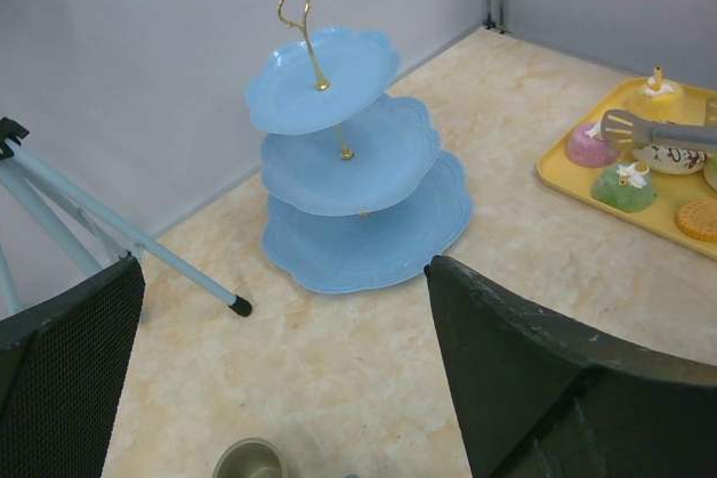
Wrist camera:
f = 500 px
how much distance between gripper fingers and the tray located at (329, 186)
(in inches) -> 15.4 in
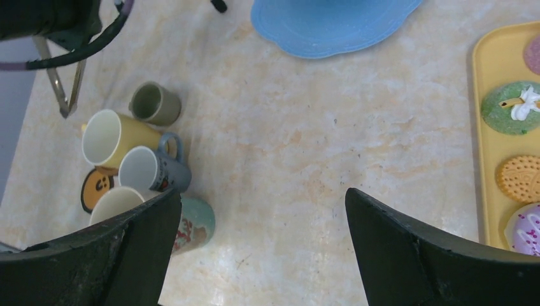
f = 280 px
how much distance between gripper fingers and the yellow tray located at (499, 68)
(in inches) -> 13.0 in
